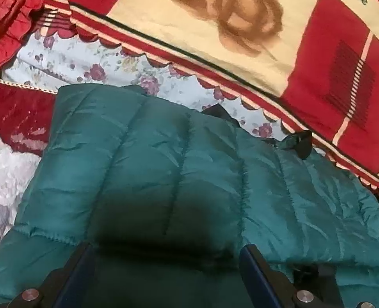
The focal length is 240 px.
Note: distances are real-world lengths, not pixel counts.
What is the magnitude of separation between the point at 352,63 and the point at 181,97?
32.7cm

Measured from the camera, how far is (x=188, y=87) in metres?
0.33

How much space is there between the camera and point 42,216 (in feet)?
0.40

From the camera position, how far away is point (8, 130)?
0.23 meters

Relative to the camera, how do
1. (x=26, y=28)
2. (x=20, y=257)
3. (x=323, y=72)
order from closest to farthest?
(x=20, y=257), (x=26, y=28), (x=323, y=72)

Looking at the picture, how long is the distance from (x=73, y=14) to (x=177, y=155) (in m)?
0.26

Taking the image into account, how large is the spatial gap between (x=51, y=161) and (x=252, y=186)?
5.92 inches

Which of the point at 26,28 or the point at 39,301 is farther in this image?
the point at 26,28

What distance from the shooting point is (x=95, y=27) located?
0.28 m

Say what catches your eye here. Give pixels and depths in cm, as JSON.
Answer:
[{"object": "dark green quilted puffer jacket", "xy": [169, 183], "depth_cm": 15.7}]

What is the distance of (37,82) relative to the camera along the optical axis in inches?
11.78

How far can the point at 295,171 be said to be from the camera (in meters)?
0.23

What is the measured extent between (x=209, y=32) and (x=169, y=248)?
29.1 centimetres

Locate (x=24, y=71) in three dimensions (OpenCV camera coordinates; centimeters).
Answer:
(-24.2, -13.5, 28.9)

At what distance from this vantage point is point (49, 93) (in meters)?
0.29

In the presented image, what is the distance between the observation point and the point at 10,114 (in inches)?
9.88

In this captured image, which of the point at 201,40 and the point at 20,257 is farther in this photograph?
the point at 201,40

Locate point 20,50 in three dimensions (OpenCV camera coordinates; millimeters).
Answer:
(-247, -171, 275)
